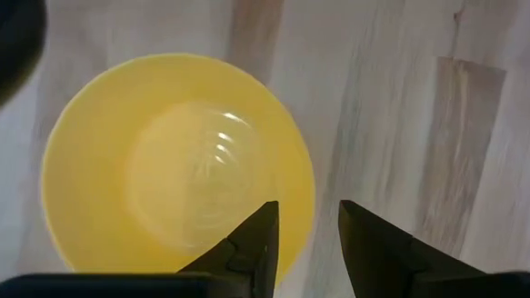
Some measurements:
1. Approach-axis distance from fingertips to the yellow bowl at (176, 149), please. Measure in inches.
2.3 inches
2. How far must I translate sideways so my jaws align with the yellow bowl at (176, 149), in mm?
70 millimeters left
